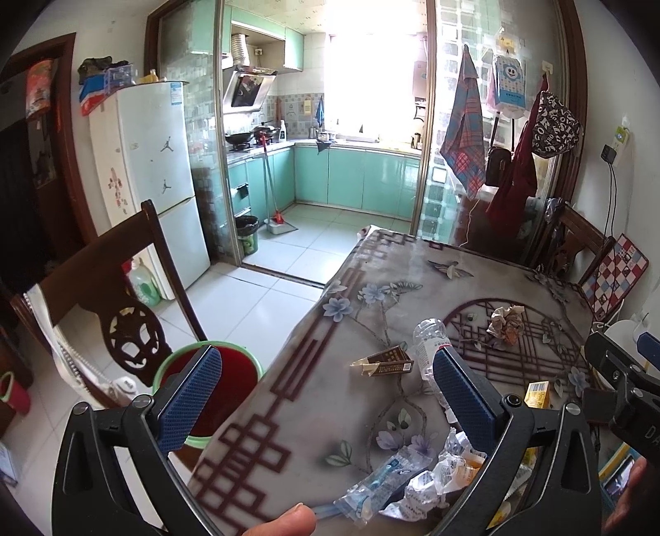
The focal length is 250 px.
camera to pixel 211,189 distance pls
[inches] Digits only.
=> 65.0
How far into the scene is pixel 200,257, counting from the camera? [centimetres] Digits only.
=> 175.3
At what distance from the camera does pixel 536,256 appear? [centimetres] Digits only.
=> 90.6
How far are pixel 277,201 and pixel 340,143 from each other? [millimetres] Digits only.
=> 949
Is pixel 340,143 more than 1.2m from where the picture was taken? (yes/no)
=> Yes
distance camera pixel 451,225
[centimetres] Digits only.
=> 117.5
